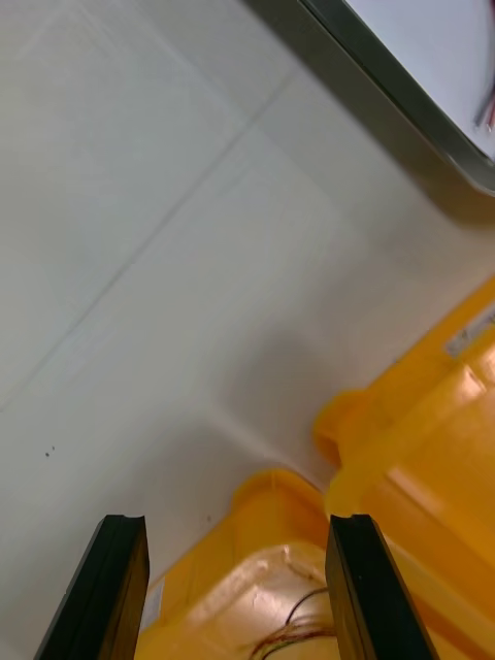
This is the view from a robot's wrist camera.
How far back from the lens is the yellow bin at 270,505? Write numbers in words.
twenty-three centimetres
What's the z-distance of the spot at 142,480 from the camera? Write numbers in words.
twenty-five centimetres
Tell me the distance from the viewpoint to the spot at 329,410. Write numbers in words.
twenty-four centimetres
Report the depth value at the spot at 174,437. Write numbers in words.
twenty-four centimetres
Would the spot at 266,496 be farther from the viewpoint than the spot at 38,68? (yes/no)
yes
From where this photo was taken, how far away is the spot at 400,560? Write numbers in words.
nineteen centimetres
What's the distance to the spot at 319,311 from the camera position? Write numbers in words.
twenty-two centimetres
